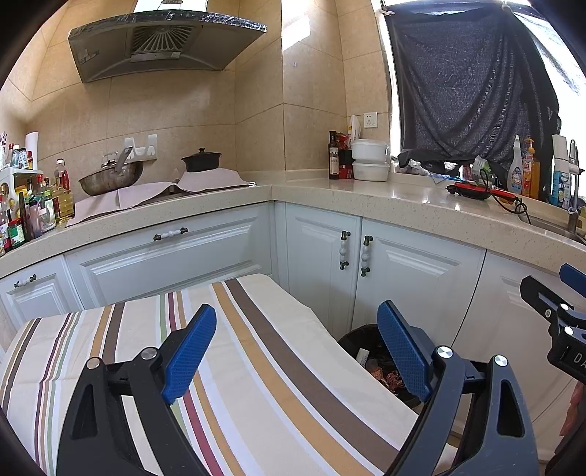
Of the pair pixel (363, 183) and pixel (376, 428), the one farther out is pixel (363, 183).
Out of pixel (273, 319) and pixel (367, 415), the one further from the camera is pixel (273, 319).
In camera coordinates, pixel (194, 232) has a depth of 70.4 cm.
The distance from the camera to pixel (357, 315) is 70.1 cm.
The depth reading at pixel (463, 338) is 41.7 cm.
